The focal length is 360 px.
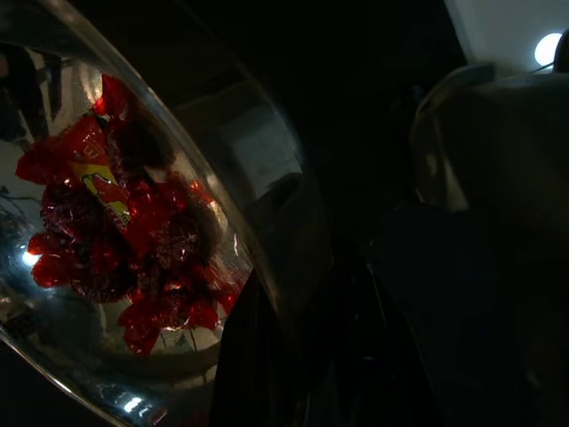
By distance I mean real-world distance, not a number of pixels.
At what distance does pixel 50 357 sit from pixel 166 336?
7.7cm

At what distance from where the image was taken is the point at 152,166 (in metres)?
0.136

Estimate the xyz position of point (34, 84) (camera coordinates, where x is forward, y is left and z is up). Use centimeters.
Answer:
(13.2, 9.5, 4.9)

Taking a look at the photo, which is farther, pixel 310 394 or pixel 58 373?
pixel 58 373

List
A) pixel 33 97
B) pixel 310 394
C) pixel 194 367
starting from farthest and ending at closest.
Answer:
pixel 194 367 > pixel 33 97 > pixel 310 394

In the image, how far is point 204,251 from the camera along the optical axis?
0.149 metres

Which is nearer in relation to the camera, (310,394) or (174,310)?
(310,394)

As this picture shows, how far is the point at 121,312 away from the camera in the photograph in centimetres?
19.3

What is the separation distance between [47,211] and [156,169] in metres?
0.065

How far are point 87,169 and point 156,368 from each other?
0.115 metres

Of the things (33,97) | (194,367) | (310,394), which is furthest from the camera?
(194,367)

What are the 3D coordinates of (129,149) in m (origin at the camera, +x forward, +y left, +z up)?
(0.131, 0.058, 0.024)

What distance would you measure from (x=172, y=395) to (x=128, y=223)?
0.100m

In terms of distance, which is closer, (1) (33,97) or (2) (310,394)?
(2) (310,394)

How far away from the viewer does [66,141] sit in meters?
0.148

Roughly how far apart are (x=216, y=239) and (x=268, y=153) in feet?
0.264

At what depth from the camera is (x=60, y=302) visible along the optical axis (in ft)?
0.662

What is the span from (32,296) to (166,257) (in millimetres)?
110

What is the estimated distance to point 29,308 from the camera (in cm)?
20.3

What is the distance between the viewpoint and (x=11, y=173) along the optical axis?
0.169m

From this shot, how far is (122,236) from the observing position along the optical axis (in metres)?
0.161

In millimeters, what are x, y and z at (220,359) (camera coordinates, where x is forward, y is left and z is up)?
(71, 13, -29)

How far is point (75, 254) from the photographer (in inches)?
6.84
